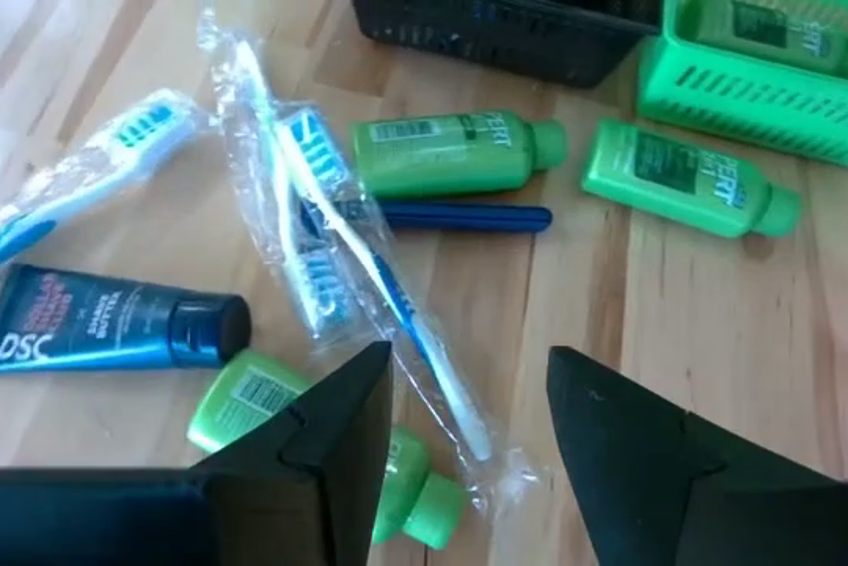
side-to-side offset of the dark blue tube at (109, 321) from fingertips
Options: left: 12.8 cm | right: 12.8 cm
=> left: 12.8 cm
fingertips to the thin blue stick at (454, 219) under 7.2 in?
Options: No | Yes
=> Yes
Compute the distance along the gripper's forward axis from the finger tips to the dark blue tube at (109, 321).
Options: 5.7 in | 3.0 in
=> 3.0 in
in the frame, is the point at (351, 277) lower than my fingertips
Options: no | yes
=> no
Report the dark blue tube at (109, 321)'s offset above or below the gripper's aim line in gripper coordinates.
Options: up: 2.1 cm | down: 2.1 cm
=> down: 2.1 cm
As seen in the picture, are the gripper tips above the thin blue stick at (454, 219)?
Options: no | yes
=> no
